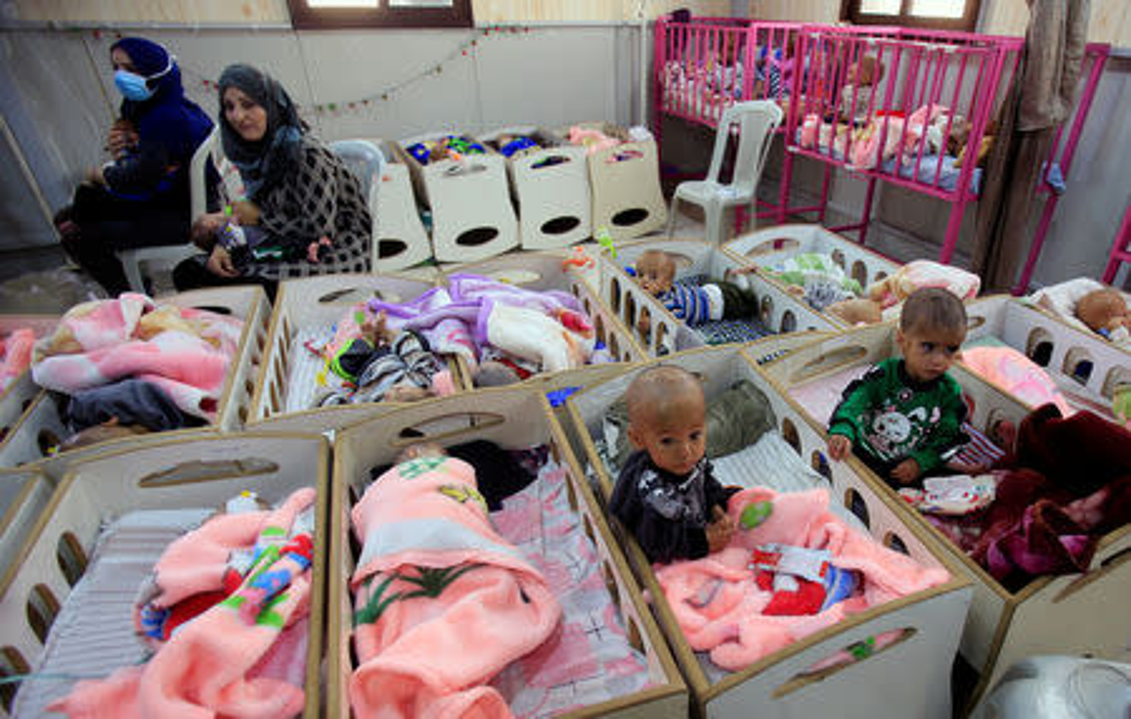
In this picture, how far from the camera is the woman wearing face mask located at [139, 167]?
2.8 meters.

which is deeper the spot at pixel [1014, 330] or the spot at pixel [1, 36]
The spot at pixel [1, 36].

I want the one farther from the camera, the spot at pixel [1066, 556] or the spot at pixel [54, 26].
The spot at pixel [54, 26].

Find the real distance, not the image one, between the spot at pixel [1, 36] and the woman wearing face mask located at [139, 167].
2.1 meters.

